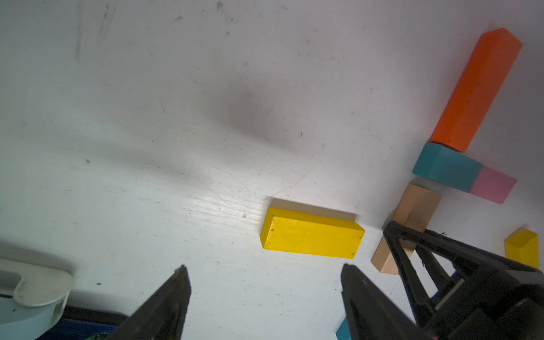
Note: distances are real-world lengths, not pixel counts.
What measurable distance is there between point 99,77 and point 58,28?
2.7 cm

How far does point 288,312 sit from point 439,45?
26.6 centimetres

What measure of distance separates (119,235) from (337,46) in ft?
0.66

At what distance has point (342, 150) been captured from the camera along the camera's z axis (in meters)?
0.16

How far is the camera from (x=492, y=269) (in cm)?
11.7

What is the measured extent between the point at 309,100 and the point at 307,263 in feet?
0.47

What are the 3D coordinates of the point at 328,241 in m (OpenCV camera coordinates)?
(0.052, 0.062, 0.169)

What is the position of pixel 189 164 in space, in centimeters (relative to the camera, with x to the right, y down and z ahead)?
(-5.7, -0.2, 13.6)

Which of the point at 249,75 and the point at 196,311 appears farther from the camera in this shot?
the point at 196,311

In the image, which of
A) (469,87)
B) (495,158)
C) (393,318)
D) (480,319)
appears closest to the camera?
(393,318)

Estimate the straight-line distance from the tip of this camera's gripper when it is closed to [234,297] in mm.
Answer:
110

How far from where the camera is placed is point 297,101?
14.0cm

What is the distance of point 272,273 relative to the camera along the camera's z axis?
180 mm

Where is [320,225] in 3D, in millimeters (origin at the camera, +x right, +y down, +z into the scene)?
(43, 46, 162)

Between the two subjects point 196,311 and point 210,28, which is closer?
point 210,28

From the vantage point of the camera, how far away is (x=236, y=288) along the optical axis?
0.18 metres

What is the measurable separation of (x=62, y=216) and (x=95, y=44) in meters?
0.11

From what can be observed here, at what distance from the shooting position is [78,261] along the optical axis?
0.452 ft

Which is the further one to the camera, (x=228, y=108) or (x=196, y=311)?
(x=196, y=311)

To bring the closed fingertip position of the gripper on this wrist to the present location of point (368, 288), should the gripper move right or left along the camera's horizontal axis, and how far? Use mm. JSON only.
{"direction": "right", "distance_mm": 39}

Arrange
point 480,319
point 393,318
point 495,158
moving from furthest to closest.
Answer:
point 495,158, point 480,319, point 393,318

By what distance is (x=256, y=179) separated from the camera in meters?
0.15

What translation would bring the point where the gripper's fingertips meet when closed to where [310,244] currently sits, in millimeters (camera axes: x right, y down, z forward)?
(35, 12, 70)

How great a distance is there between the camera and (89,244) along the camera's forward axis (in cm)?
13.6

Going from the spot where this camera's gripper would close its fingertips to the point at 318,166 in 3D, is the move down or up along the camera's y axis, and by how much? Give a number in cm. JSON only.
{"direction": "up", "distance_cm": 5.1}

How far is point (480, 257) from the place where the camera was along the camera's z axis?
12.6 cm

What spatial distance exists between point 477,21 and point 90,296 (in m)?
0.37
